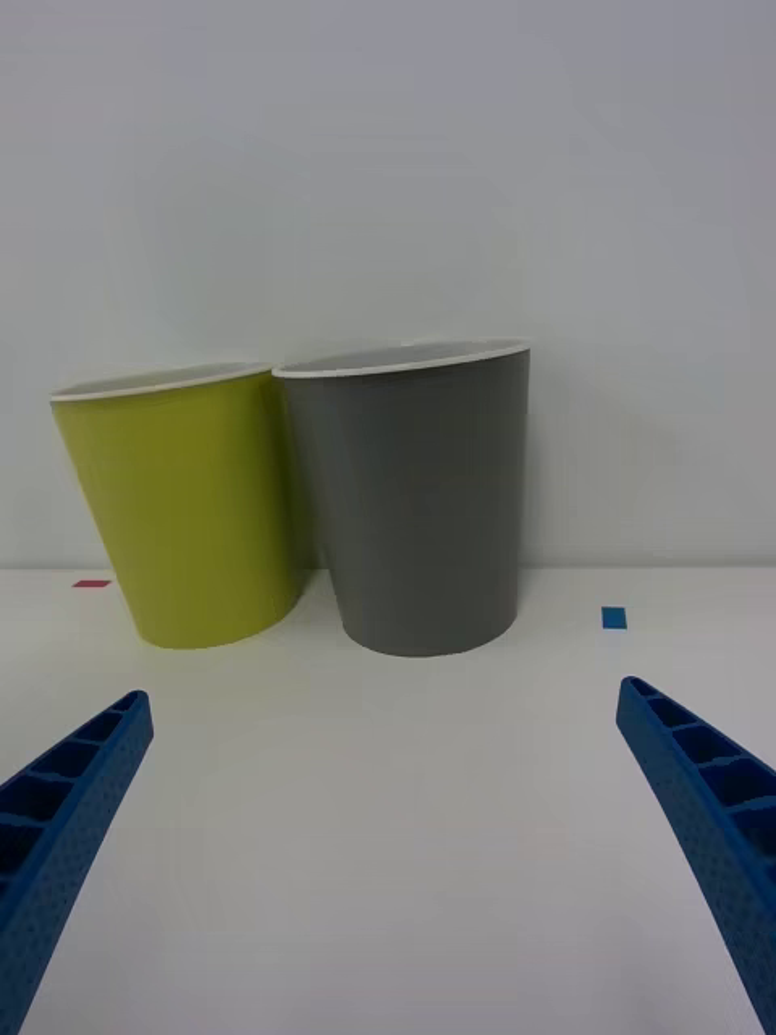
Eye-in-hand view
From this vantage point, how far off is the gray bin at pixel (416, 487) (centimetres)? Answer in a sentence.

It's roughly 44.6 cm from the lens.

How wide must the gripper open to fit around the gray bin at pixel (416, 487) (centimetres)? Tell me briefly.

Just about 16.1 cm.

